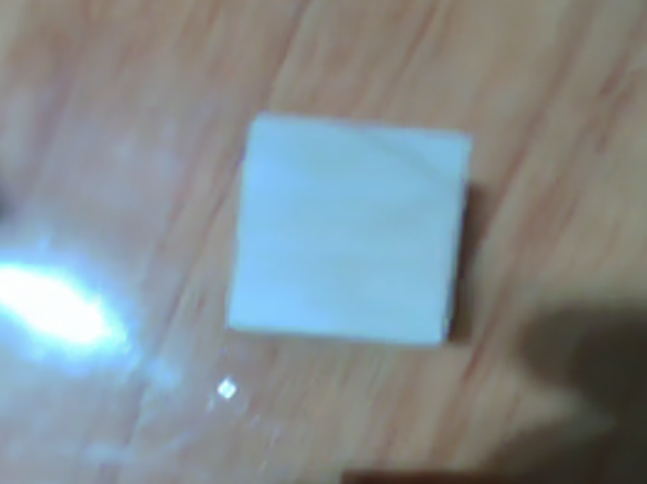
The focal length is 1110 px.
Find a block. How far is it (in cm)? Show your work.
Pixel: (354, 188)
Edges: (240, 220), (458, 243)
Size in the image = sqrt((458 - 240)^2 + (243 - 220)^2) = 219 px
Physical size ≈ 5.0 cm
Depth = focal length * physical size / size in the image = 1110 * 5.0 / 219 = 25.3 cm
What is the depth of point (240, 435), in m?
0.353
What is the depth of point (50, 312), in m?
0.355
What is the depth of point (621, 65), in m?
0.344
